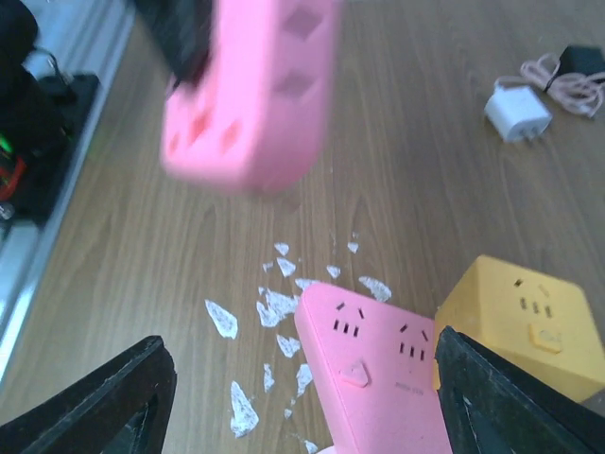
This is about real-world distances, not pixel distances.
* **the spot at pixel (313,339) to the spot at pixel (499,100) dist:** 29.5 centimetres
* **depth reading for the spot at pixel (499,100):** 35.5 centimetres
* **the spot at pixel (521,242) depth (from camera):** 30.4 centimetres
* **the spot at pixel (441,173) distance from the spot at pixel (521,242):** 9.0 centimetres
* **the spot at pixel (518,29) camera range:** 45.3 centimetres
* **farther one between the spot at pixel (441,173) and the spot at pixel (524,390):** the spot at pixel (441,173)
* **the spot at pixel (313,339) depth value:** 22.3 centimetres
